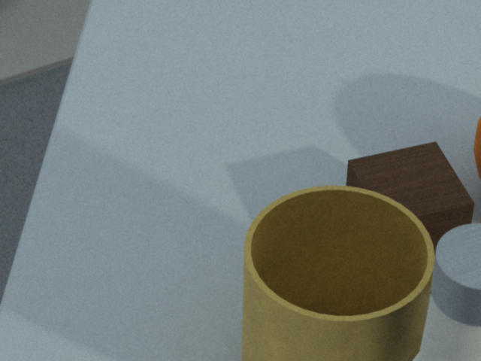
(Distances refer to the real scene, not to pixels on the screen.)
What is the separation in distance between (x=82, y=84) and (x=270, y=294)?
278 millimetres

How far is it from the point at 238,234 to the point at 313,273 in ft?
0.25

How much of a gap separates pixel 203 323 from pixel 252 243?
0.285 ft

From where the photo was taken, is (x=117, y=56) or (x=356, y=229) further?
(x=117, y=56)

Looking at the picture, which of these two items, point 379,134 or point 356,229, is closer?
point 356,229

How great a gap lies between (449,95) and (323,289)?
0.19m

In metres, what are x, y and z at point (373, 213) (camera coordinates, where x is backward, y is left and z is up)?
(-0.771, -0.062, -0.016)

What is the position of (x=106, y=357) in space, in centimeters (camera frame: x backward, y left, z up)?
(-80.3, 6.5, -8.6)

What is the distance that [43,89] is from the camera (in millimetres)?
2210

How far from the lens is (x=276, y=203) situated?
0.76 meters

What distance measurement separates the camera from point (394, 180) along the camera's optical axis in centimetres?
82.8

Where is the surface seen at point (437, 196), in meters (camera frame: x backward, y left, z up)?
(-0.820, -0.097, -0.008)

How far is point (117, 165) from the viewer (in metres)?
0.91

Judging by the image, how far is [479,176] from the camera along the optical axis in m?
0.87

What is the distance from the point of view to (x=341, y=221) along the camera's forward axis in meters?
0.78

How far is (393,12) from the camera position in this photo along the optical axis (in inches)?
39.74

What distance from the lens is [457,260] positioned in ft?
1.74

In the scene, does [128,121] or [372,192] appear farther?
[128,121]

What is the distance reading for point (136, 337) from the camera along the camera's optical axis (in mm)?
813

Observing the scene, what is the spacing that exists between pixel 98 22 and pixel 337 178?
194 mm

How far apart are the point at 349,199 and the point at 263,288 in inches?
2.94
